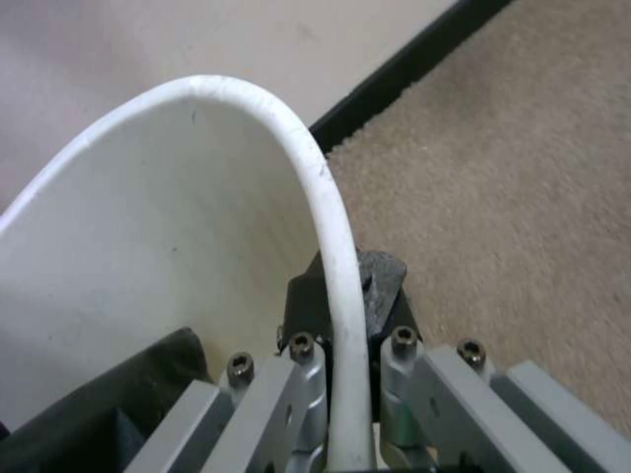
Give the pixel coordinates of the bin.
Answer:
(328, 198)

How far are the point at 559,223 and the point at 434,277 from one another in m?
0.132

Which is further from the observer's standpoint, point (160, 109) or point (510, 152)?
point (510, 152)

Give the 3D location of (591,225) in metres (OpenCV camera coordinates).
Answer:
(0.277, -0.009, 0.315)

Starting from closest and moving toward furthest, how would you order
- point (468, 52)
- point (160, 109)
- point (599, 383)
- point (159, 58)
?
point (160, 109) → point (599, 383) → point (159, 58) → point (468, 52)

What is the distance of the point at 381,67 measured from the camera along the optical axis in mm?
455

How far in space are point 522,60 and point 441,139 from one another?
13.8cm

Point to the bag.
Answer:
(99,408)

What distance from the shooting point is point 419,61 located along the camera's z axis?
467 millimetres

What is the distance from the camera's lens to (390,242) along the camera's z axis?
39.1cm

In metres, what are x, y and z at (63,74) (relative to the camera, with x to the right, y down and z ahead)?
(-0.255, -0.124, 0.321)

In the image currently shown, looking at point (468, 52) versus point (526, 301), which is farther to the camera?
point (468, 52)

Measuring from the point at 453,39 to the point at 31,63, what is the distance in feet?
1.696

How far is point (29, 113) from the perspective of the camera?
12.85 inches

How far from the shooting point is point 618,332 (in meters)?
0.274

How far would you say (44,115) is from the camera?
33.3 cm

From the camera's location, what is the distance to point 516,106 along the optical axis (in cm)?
40.1

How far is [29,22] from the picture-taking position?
0.291 m

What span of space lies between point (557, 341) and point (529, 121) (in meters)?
0.207
